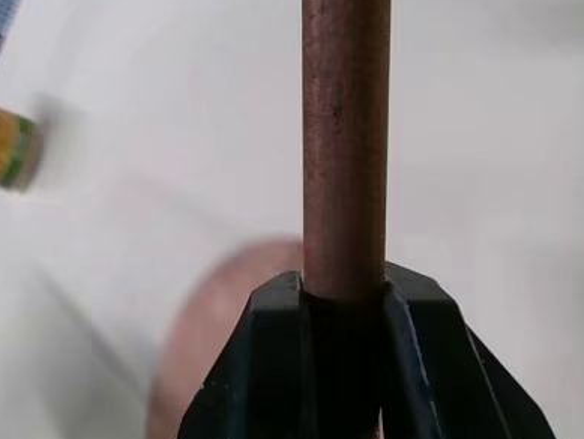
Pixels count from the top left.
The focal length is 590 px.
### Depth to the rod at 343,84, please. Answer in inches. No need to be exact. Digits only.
3

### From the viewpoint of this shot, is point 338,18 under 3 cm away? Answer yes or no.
No

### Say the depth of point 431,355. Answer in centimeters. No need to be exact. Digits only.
7

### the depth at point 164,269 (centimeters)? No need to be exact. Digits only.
30

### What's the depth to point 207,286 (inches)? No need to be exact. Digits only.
10

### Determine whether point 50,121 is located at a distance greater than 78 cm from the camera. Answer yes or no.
No

